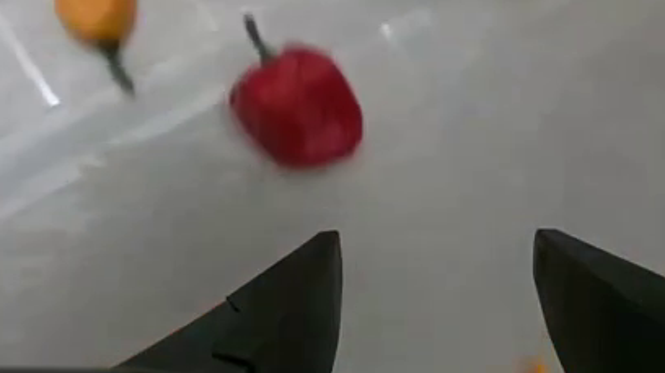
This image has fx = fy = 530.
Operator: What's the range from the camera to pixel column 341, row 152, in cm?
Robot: 13.9 cm
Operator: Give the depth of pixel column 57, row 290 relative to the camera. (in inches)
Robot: 5.3 in
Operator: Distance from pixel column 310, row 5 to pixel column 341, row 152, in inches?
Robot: 1.8 in
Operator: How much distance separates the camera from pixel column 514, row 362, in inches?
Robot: 6.9 in
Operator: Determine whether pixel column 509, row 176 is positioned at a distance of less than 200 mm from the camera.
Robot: yes
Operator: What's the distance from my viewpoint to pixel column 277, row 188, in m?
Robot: 0.151 m
